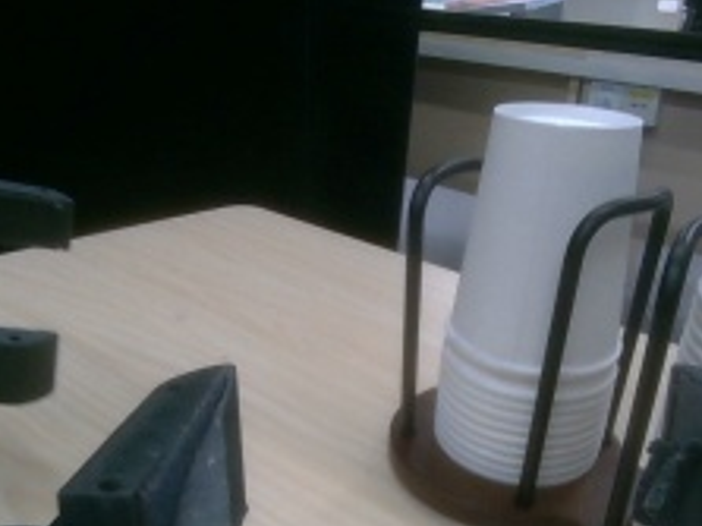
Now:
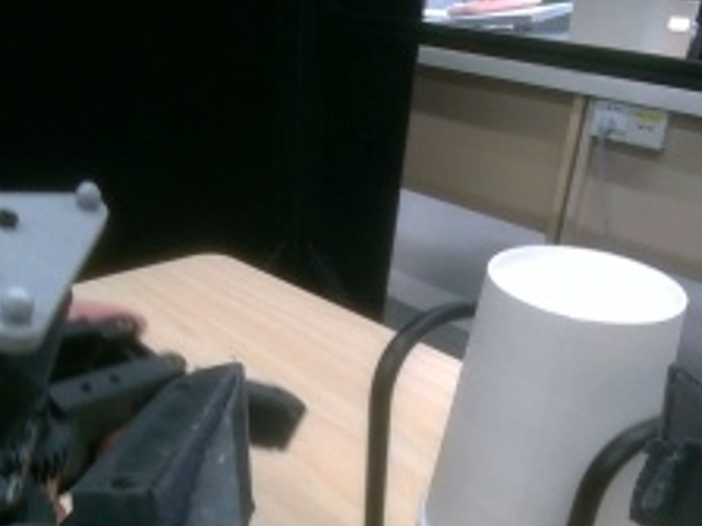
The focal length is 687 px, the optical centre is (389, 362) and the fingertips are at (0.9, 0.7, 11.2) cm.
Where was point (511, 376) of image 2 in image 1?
[514, 180]
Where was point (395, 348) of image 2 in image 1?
[422, 184]
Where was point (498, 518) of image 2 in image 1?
[509, 292]
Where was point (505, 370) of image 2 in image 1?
[511, 172]
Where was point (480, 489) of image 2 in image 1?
[493, 278]
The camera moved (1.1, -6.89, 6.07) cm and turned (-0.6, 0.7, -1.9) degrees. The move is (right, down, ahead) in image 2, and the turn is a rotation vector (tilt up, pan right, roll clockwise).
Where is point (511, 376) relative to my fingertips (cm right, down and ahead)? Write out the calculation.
In image 1: (514, 180)
Lens distortion: small
With the camera's turn undone = (514, 180) rotated by (0.6, -0.7, 1.9) degrees = (512, 177)
Disparity in y = 177 - 376 = -199 px
Pixels from centre = 177 - 362 = -185 px
Depth = (focal length × move down - pixels from centre × move ahead) / disparity = (687 × (-6.89) - (-185) × 6.07) / (-199) = (-4733.43 - (-1122.95)) / (-199) = -3610.48 / (-199) = 18.1 cm
Right of the camera = (x - centre x) × depth / focal length = (511 - 389) × 18.1 / 687 = 3.2 cm
Down from the camera = (y - centre y) × depth / focal length = (376 - 362) × 18.1 / 687 = 0.4 cm
Offset = (right, down, depth) - fingertips = (3.2, 0.4, 18.1) - (0.9, 0.7, 11.2) = (2.3, -0.3, 6.9) cm
Would the fingertips close on that exact spot? no
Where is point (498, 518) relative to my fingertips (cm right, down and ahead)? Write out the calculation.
In image 1: (509, 292)
Lens distortion: small
With the camera's turn undone = (509, 292) rotated by (0.6, -0.7, 1.9) degrees = (503, 289)
Disparity in y = 289 - 518 = -229 px
Pixels from centre = 289 - 362 = -73 px
Depth = (focal length × move down - pixels from centre × move ahead) / disparity = (687 × (-6.89) - (-73) × 6.07) / (-229) = (-4733.43 - (-443.11)) / (-229) = -4290.32 / (-229) = 18.7 cm
Right of the camera = (x - centre x) × depth / focal length = (498 - 389) × 18.7 / 687 = 3.0 cm
Down from the camera = (y - centre y) × depth / focal length = (518 - 362) × 18.7 / 687 = 4.2 cm
Offset = (right, down, depth) - fingertips = (3.0, 4.2, 18.7) - (0.9, 0.7, 11.2) = (2.1, 3.5, 7.5) cm
Would the fingertips close on that exact spot? no
